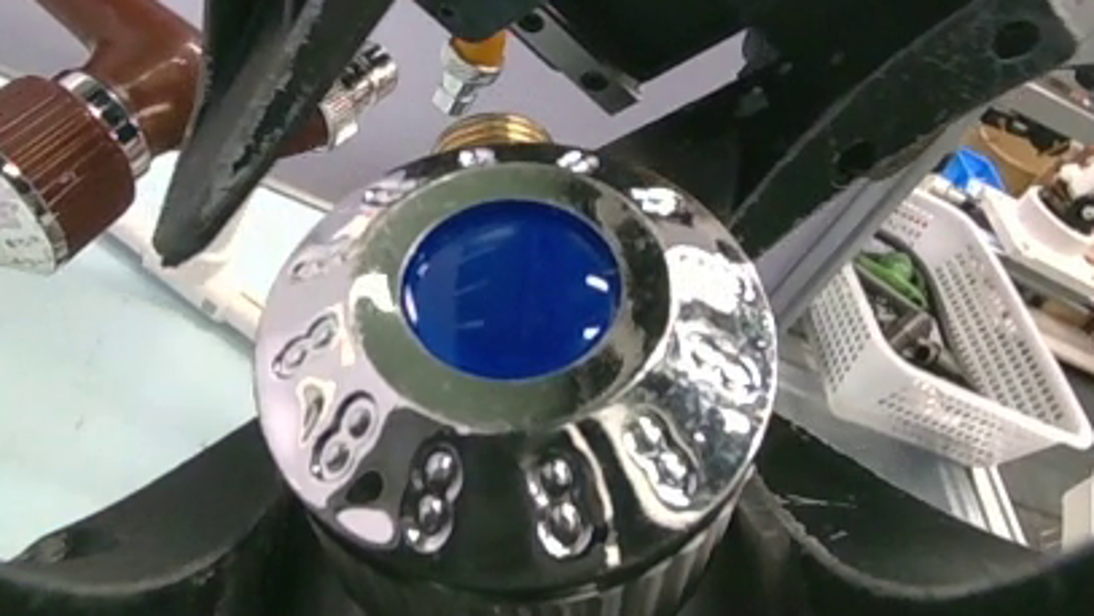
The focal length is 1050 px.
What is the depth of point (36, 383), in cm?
60.7
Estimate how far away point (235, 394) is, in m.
0.67
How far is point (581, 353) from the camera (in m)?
0.09
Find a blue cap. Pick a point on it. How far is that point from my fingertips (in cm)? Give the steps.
Where the fingertips would meet: pixel (523, 343), depth ≈ 14.9 cm
Blue cap: pixel (512, 289), depth ≈ 9.5 cm
Ahead = object depth - fingertip depth = 9.5 - 14.9 = -5.4 cm
Right of the fingertips ≈ 0.0 cm
Down from the fingertips ≈ -1.1 cm
Straight-line distance = √(ahead² + right² + down²) = √((-5.4)² + 0.0² + (-1.1)²) = 5.5 cm
